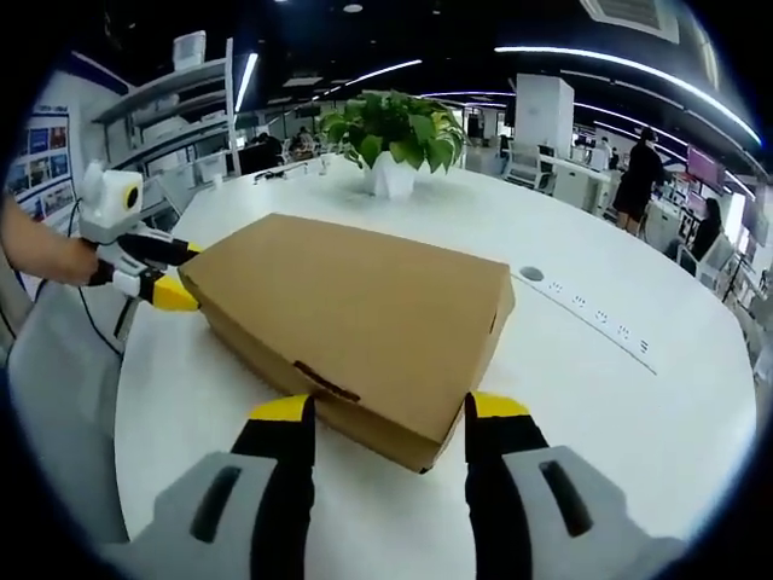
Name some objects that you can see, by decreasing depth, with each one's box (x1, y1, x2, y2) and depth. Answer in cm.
white chair: [504, 141, 554, 195], 258.5 cm
green potted plant: [321, 91, 466, 198], 52.3 cm

